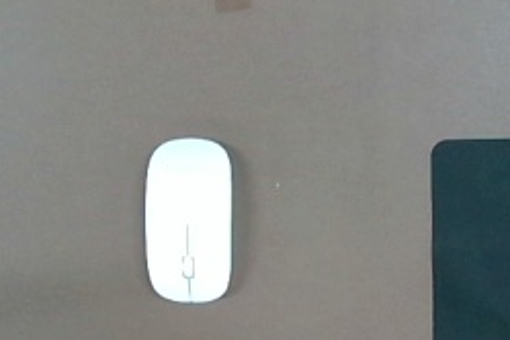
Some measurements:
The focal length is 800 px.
Prompt: In this image, is the mouse at column 191, row 187 narrower than 2.6 cm?
A. Yes B. No
Response: B.

Prompt: What is the longest dimension of the mouse at column 191, row 187?
A. 5.8 cm B. 11.2 cm
Response: B.

Prompt: Compute the depth of the mouse at column 191, row 187 in camera coordinates.
A. 81.4 cm B. 35.6 cm C. 53.8 cm D. 123.0 cm
Response: C.

